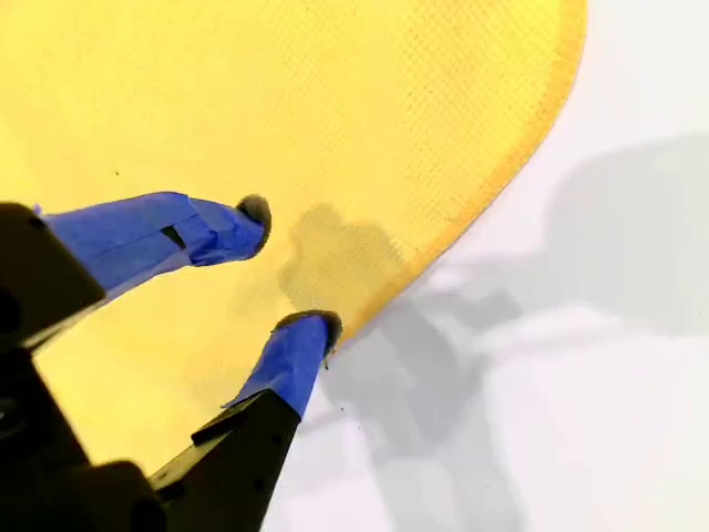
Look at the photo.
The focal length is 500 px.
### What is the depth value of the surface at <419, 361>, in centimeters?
The camera is 17.7 cm from the surface at <419, 361>.

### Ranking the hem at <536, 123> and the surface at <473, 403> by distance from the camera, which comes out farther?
That's the surface at <473, 403>.

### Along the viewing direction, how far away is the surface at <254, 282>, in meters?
Close to 0.199 m.

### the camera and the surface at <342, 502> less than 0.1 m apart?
nope

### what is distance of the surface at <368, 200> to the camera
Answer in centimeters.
Estimated at 17.0 cm.

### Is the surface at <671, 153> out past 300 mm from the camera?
nope

